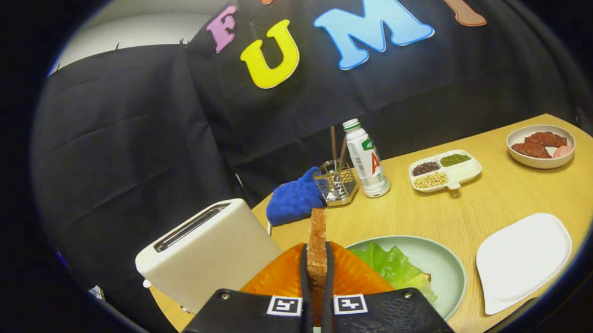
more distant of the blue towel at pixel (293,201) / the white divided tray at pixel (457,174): blue towel
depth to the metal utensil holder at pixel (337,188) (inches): 19.1
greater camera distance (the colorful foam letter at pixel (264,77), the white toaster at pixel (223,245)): colorful foam letter
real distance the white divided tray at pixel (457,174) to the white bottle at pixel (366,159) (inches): 8.3
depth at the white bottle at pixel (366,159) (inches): 16.6
